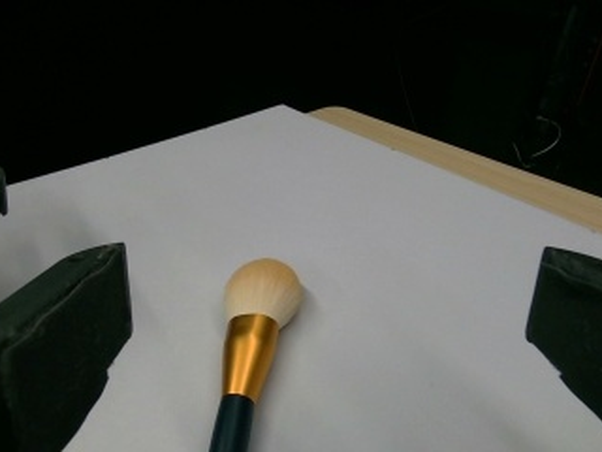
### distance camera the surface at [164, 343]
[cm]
23.9 cm

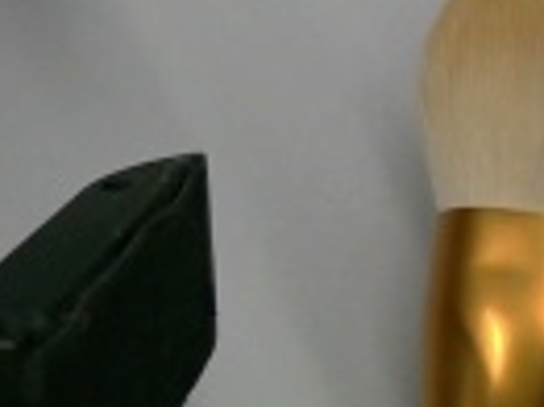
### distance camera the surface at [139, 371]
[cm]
8.2 cm

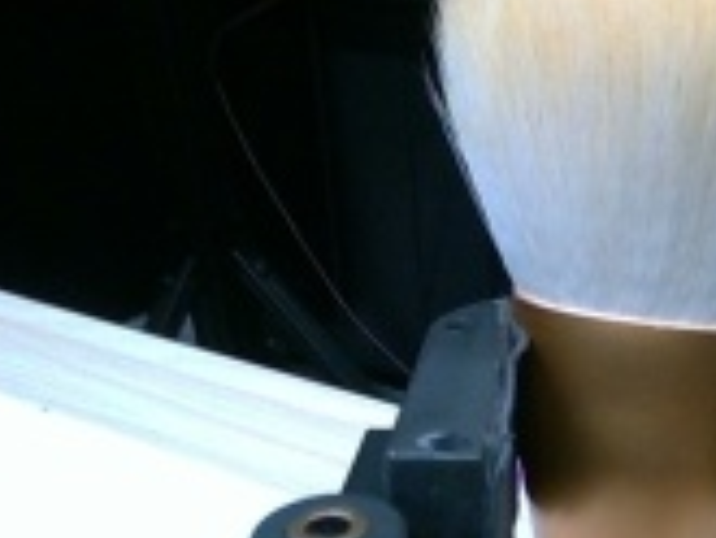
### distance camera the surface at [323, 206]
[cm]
142.5 cm

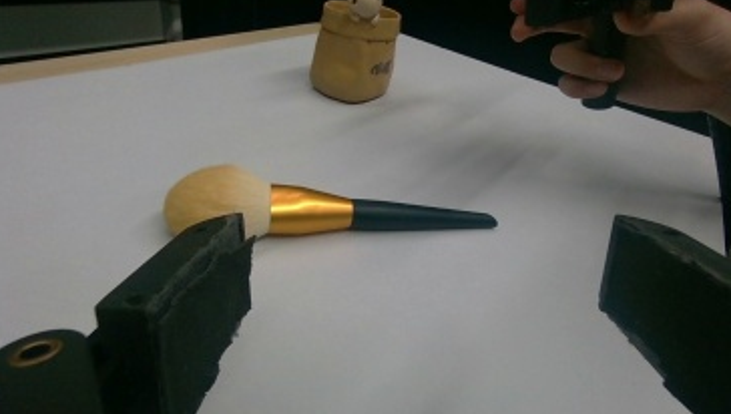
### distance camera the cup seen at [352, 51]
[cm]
38.9 cm

